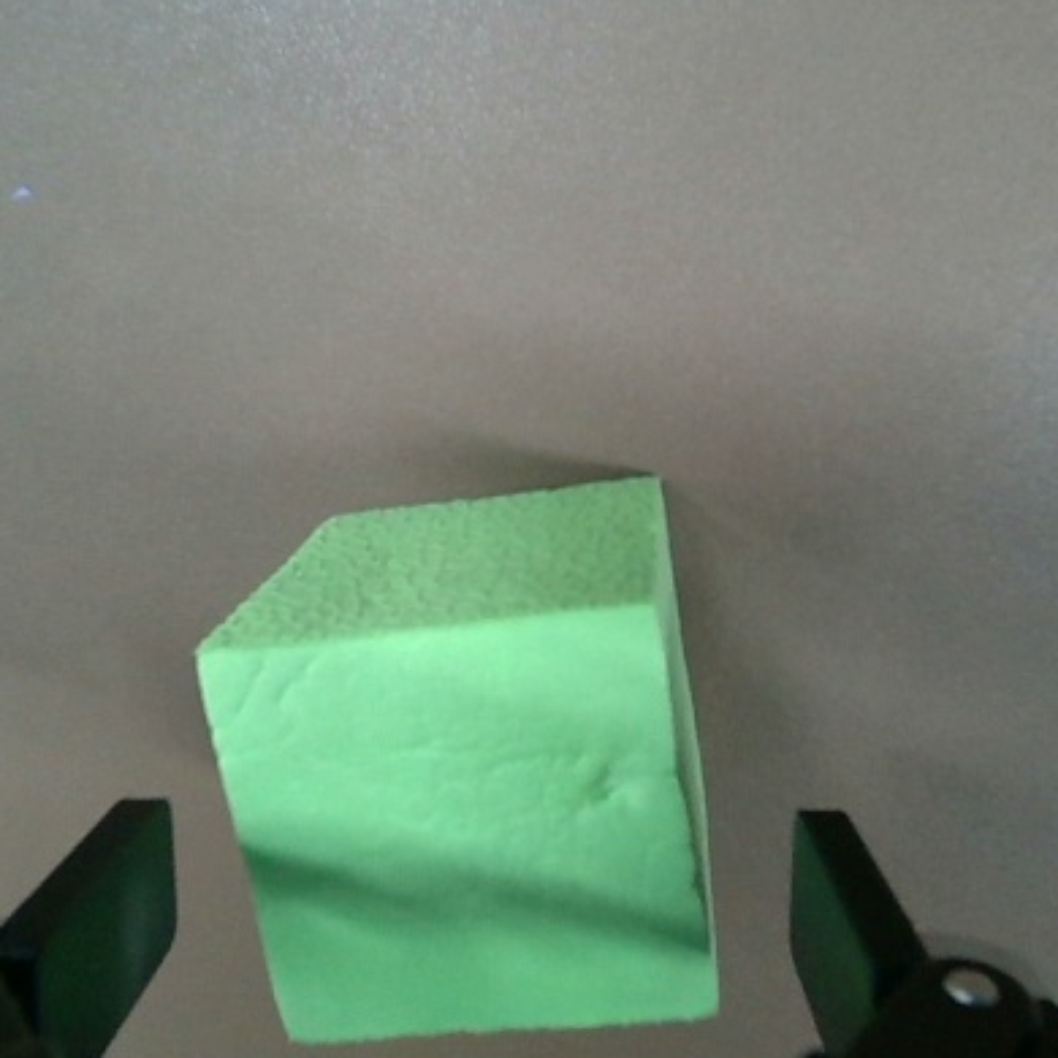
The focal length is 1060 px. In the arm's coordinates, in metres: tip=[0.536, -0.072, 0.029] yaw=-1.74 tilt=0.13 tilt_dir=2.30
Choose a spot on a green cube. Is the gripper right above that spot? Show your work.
Green cube: pixel (465, 774)
Spot straight below the gripper: (485, 861)
Offset right in the image ≈ 0.002 m
Offset up in the image ≈ 0.028 m
Image right, in the arm's axes = (cos(yaw), sin(yaw)) = (cos(-1.74), sin(-1.74)) = (-0.168, -0.986)
Image up, in the arm's axes = (-sin(yaw), cos(yaw)) = (0.986, -0.168)
Move = offset right × image right + offset up × image up = 0.002 × (-0.168, -0.986) + 0.028 × (0.986, -0.168) = (0.027, -0.007) m
Goal = tip + move = (0.536, -0.072) + (0.027, -0.007) = (0.563, -0.079) m
Distance to move = √(0.027² + (-0.007)²) = 0.028 m
Lined up (within 0.02 m)? 0.028 ≥ 0.02, so no
